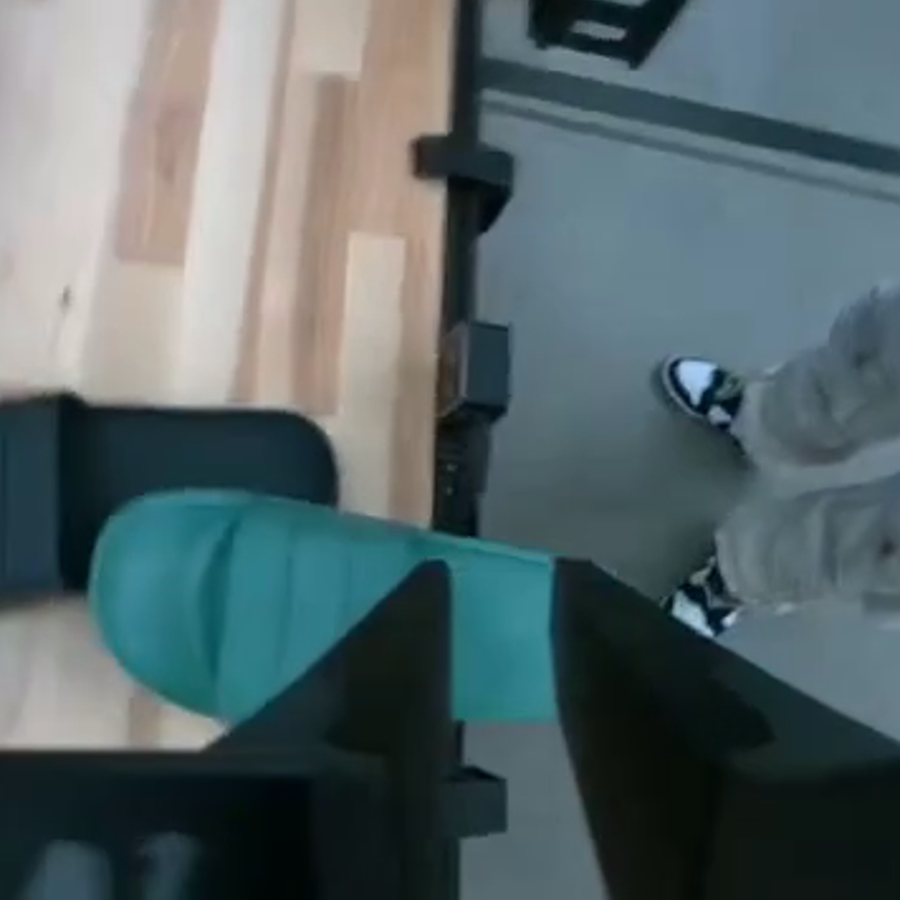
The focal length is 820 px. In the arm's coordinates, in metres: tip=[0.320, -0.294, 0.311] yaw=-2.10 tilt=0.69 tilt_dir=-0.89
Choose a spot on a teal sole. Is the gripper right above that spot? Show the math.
Teal sole: pixel (281, 605)
Spot straight below the gripper: (275, 665)
Error right in the image ≈ -0.005 m
Error up in the image ≈ 0.023 m
Image right, in the arm's axes = (cos(yaw), sin(yaw)) = (cos(-2.10), sin(-2.10)) = (-0.505, -0.863)
Image up, in the arm's axes = (-sin(yaw), cos(yaw)) = (0.863, -0.505)
Move = error right · image right + error up · image up = -0.005 · (-0.505, -0.863) + 0.023 · (0.863, -0.505) = (0.022, -0.007) m
Goal = tip + move = (0.320, -0.294) + (0.022, -0.007) = (0.342, -0.301) m
Distance to move = √(0.022² + (-0.007)²) = 0.023 m
Lined up (within 0.02 m)? 0.023 ≥ 0.02, so no
